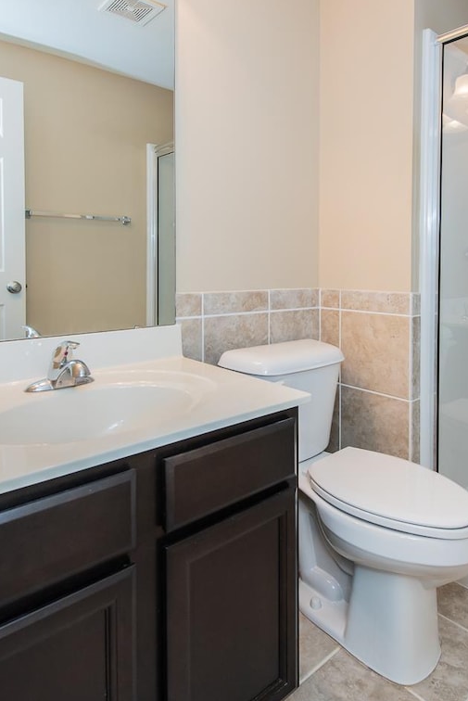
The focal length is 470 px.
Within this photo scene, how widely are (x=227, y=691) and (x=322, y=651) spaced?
51 cm

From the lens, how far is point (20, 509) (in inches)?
27.2

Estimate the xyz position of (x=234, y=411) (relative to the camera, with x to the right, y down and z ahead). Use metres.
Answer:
(0.00, 0.12, 0.97)

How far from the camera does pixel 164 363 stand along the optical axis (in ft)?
4.70

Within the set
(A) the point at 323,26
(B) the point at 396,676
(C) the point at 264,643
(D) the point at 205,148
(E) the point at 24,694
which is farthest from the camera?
(A) the point at 323,26

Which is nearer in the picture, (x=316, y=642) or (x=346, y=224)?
(x=316, y=642)

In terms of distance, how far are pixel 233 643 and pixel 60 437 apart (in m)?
0.57

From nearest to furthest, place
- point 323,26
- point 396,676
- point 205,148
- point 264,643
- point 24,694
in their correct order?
point 24,694 → point 264,643 → point 396,676 → point 205,148 → point 323,26

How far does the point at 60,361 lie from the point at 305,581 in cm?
109

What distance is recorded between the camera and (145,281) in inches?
56.8

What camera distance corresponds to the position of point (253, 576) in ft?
3.35

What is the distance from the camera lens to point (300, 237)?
72.8 inches

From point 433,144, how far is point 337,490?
1.23 m

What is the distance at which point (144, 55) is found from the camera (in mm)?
1354

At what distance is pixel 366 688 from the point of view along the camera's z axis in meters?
1.27

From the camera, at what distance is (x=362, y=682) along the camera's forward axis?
4.23 ft

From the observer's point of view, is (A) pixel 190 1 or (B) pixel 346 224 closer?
(A) pixel 190 1

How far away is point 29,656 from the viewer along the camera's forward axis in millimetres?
728

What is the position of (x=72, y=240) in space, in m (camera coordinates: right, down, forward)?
(-0.44, -0.31, 1.30)

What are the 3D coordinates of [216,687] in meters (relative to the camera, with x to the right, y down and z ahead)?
(-0.03, 0.67, 0.98)

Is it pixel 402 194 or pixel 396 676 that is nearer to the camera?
pixel 396 676

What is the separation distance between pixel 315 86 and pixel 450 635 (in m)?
1.98

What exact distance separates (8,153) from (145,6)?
62 cm
